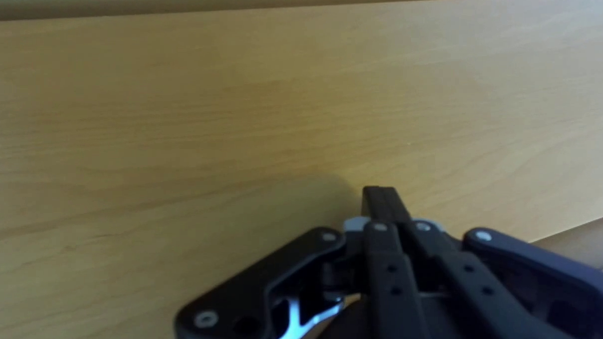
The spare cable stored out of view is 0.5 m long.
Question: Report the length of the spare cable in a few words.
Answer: 0.5 m

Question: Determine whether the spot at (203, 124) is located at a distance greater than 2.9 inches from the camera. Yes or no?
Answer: Yes

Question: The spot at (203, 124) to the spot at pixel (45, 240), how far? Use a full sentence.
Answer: The distance from the spot at (203, 124) to the spot at pixel (45, 240) is 3.2 inches.

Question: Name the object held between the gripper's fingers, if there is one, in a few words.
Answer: No held object visible

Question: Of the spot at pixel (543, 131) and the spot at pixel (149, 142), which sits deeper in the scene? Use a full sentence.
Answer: Between the spot at pixel (543, 131) and the spot at pixel (149, 142), the object deeper in the scene is the spot at pixel (543, 131).

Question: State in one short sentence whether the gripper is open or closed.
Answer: The gripper is closed.

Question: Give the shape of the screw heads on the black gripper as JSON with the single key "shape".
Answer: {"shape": "round"}

